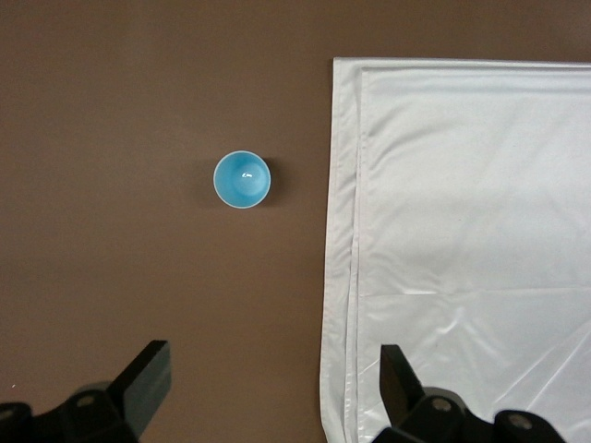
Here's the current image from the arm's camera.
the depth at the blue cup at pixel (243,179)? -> 546 mm
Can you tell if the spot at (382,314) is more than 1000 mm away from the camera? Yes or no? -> No
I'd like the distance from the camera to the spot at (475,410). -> 615 mm
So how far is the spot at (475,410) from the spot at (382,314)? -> 243 mm
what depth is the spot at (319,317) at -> 590 mm
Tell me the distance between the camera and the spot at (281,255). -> 576 mm
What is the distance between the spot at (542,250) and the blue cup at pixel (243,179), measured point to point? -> 496 mm
